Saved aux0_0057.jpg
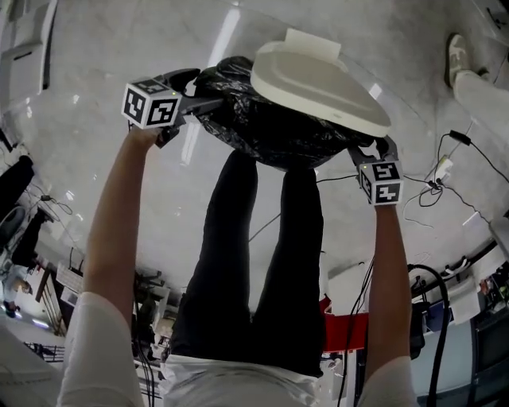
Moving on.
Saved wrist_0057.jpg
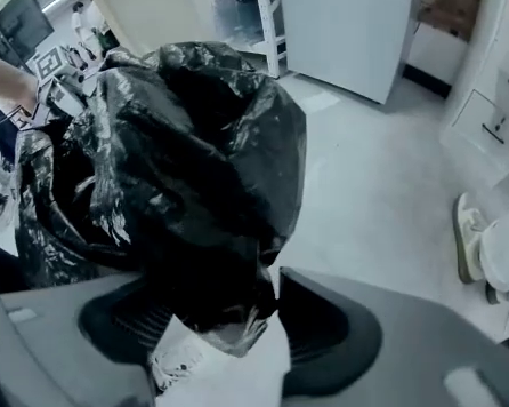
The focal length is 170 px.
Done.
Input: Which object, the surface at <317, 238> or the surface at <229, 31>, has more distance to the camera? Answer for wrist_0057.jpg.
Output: The surface at <229, 31>.
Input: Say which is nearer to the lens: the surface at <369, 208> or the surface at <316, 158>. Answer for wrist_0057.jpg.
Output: The surface at <369, 208>.
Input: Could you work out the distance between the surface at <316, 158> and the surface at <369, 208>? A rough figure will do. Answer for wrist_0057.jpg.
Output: 23cm.
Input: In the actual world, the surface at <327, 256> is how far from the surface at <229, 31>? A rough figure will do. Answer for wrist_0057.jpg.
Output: 111cm.
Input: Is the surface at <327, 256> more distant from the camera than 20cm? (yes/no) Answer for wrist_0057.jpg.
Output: Yes.
